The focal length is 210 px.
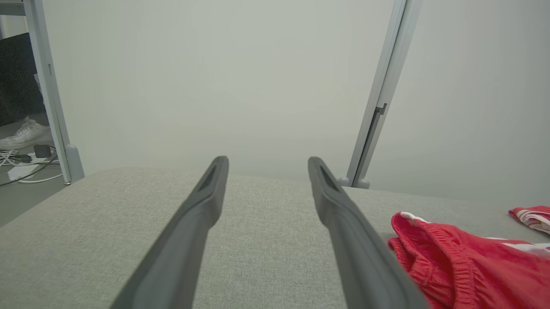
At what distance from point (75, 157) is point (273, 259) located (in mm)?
885

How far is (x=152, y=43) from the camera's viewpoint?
0.58 meters

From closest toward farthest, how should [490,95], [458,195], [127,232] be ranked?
[127,232] < [490,95] < [458,195]

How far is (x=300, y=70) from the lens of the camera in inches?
23.49

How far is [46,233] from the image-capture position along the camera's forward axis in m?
0.24

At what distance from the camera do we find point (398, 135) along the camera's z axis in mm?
661

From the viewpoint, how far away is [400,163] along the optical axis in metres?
0.70

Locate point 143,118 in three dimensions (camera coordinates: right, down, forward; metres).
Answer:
(-0.421, -0.102, 0.671)

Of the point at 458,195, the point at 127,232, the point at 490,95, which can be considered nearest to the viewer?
the point at 127,232

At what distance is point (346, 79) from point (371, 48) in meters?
0.10

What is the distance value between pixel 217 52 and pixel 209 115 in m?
0.19

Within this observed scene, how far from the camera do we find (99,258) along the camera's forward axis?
0.22 metres

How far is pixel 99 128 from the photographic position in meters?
0.69

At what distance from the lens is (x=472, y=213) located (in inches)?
15.00

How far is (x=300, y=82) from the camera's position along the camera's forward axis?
0.61m

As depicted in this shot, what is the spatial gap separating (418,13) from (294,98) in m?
0.39

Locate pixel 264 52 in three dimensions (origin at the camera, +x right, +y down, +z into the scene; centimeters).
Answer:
(-2.7, -27.2, 58.2)

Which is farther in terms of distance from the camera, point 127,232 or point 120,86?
point 120,86

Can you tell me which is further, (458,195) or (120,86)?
(458,195)

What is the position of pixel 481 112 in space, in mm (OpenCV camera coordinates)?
(633, -114, 616)

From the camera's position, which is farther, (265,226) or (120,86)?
(120,86)

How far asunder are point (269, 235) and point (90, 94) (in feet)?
2.45

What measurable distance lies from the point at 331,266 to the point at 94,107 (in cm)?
82.4
